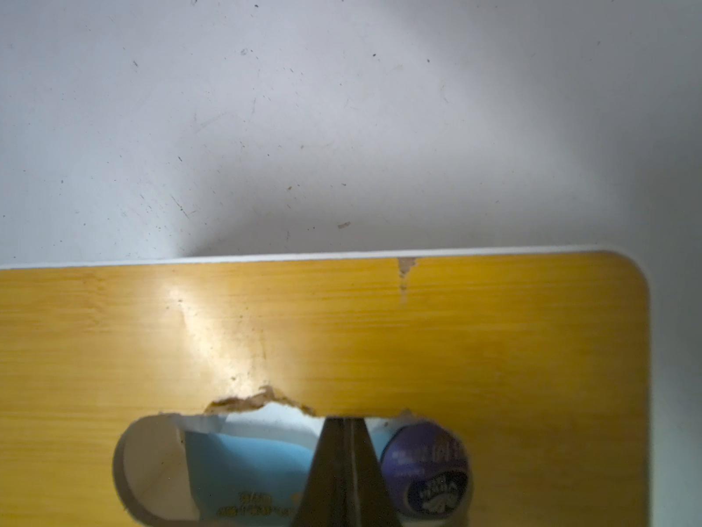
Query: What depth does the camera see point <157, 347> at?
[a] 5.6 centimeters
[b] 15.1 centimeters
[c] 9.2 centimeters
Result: c
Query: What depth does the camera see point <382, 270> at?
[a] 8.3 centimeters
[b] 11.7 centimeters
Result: a
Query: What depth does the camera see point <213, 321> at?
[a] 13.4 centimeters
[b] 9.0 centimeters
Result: b
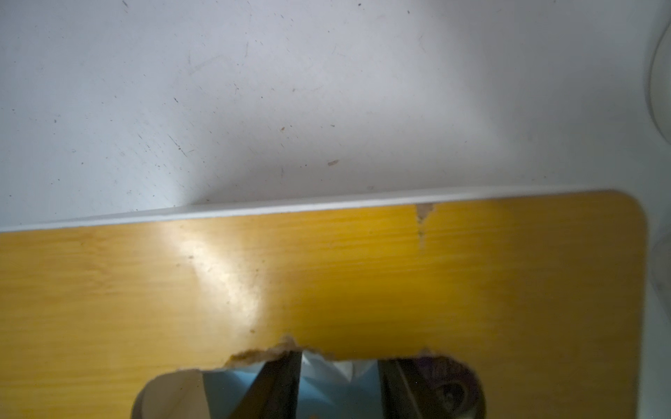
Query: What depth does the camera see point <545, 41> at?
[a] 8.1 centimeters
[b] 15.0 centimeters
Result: b
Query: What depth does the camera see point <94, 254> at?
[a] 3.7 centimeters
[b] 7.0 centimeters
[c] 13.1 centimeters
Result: b
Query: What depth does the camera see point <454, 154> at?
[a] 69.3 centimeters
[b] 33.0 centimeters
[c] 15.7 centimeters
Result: c
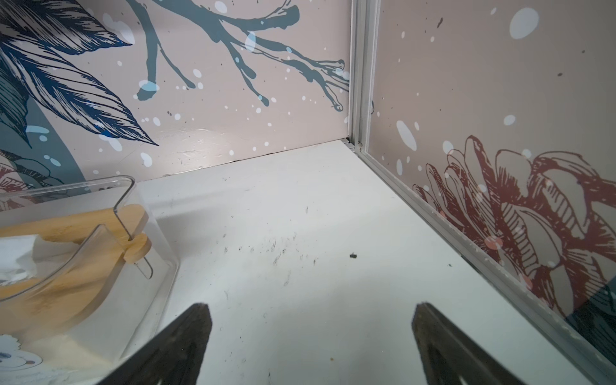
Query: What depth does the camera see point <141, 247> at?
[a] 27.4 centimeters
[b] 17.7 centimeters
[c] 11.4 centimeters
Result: b
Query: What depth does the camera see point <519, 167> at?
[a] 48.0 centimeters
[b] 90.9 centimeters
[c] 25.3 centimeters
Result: c
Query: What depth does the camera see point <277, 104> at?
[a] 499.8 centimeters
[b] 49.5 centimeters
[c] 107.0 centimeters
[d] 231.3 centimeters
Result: b
